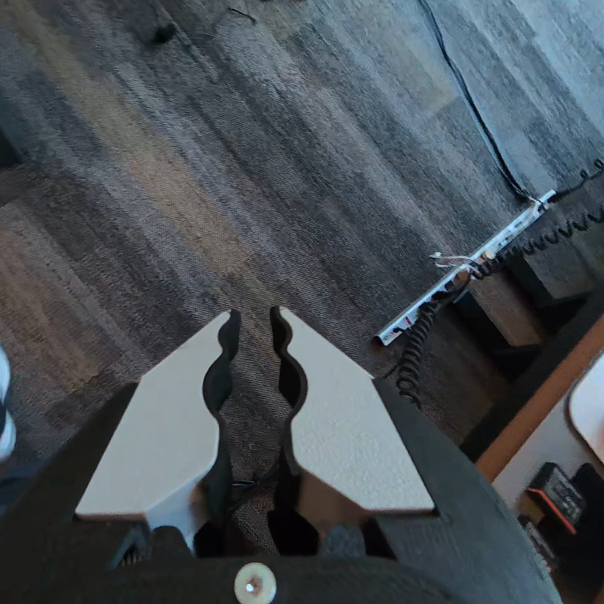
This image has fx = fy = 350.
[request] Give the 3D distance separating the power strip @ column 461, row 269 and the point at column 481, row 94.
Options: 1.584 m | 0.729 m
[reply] 0.729 m
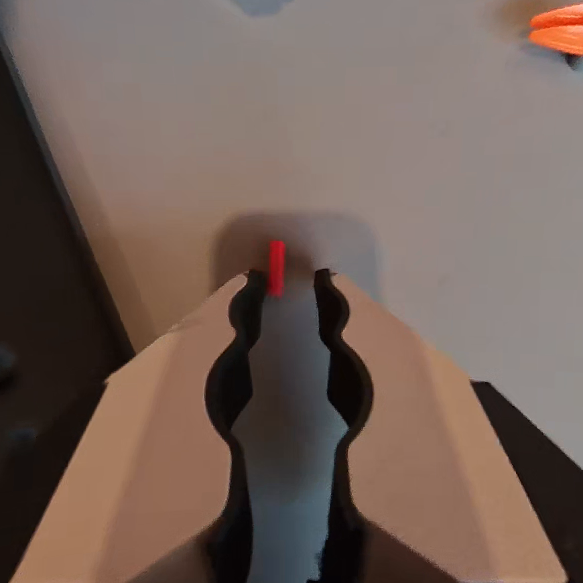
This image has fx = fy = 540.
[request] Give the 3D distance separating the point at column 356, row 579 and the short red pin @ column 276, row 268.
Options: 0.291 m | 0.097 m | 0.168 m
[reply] 0.097 m
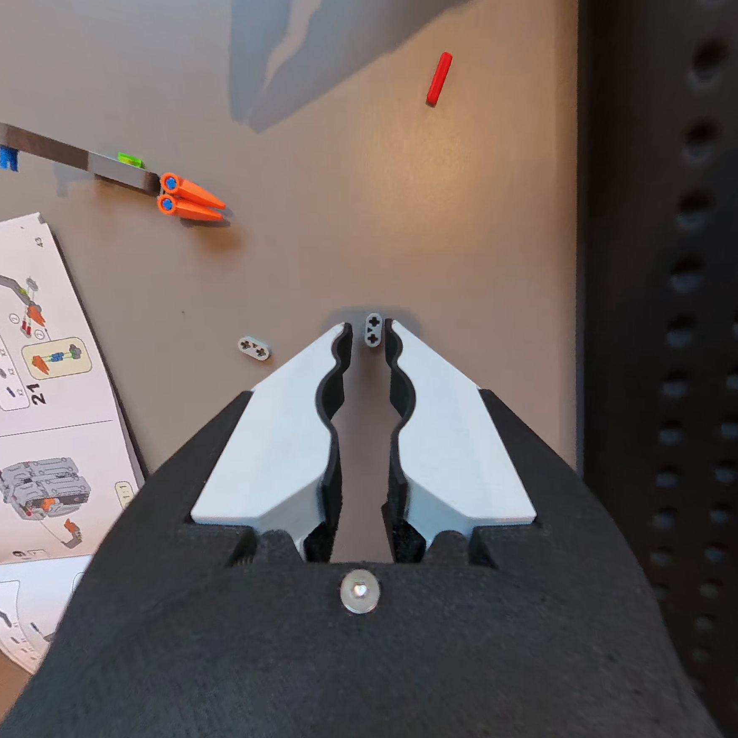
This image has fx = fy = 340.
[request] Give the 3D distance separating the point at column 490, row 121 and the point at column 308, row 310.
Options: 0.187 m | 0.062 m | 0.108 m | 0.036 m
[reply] 0.108 m
